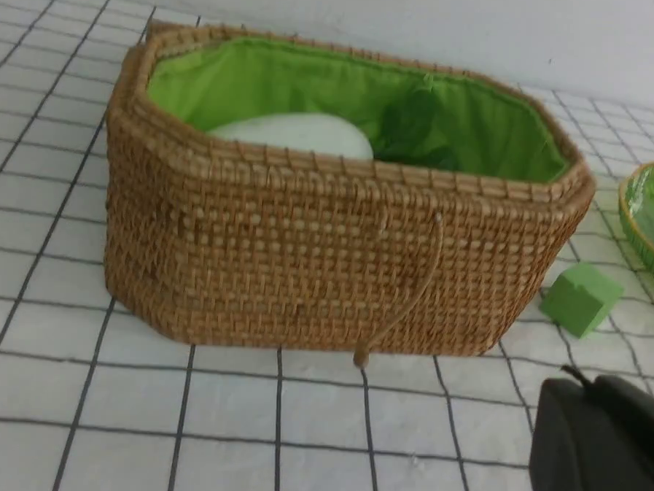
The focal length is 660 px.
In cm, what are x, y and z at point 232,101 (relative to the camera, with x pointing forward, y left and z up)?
(43.4, 6.2, 9.4)

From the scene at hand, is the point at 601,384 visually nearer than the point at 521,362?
Yes

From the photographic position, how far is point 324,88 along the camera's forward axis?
446 mm

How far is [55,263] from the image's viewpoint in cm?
38.8

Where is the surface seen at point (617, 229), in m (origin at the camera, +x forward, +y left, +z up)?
(0.576, -0.252, 0.014)

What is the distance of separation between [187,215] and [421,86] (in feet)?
0.699

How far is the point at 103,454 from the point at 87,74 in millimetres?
381

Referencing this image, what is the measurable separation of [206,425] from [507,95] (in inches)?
11.38

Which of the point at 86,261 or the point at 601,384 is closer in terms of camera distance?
the point at 601,384

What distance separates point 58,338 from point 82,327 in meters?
0.013

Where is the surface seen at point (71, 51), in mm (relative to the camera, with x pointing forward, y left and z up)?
(599, 230, 175)

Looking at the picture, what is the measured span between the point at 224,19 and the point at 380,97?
0.370 metres

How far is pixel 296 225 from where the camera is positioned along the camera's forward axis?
12.72 inches

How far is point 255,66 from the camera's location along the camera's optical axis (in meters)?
0.428

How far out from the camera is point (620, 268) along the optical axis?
525mm

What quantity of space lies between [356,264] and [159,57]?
0.160 metres

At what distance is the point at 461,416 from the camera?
0.366 metres

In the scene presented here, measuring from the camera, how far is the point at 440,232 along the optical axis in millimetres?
331

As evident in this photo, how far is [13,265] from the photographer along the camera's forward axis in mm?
378

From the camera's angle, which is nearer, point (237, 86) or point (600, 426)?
point (600, 426)

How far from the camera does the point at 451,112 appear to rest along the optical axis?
46.4cm

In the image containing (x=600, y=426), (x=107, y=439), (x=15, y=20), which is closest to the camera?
(x=600, y=426)

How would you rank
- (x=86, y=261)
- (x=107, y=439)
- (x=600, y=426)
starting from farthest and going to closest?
(x=86, y=261), (x=107, y=439), (x=600, y=426)
